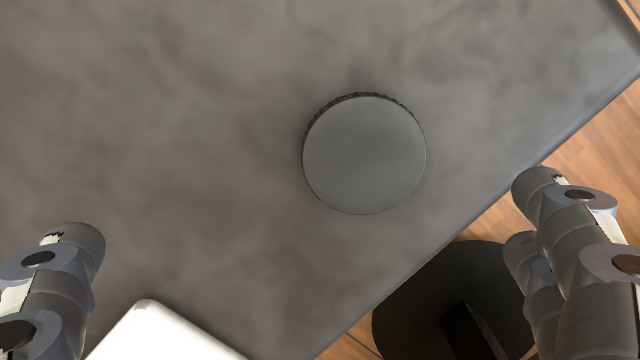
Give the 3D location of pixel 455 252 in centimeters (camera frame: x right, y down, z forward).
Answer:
(39.3, 21.0, 110.9)

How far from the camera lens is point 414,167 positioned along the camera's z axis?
21.0cm

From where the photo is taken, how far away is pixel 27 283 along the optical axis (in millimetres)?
93

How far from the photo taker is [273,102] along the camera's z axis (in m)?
0.208

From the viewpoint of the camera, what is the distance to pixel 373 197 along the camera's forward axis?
215 millimetres

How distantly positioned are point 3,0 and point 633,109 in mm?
1292

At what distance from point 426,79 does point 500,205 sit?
1.019 metres

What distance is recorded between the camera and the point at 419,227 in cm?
23.8

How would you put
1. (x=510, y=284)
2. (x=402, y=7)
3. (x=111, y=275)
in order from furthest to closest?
(x=510, y=284)
(x=111, y=275)
(x=402, y=7)

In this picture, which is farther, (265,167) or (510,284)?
(510,284)

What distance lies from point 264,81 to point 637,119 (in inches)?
47.63

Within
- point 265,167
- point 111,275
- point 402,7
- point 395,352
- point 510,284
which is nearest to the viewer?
point 402,7

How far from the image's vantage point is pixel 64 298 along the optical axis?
0.089 m

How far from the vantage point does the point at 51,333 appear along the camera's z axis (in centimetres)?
7.3

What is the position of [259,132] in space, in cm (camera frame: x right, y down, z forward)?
(-3.4, -2.6, 21.3)

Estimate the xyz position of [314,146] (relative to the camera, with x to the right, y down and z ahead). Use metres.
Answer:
(-0.003, -0.018, 0.204)

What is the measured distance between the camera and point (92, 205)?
0.226 meters

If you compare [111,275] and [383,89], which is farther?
[111,275]

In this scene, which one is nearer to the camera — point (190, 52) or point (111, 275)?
point (190, 52)

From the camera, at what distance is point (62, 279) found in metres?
0.094

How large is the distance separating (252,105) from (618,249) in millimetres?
173

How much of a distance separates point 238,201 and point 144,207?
0.183ft

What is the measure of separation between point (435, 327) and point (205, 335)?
110.7 centimetres
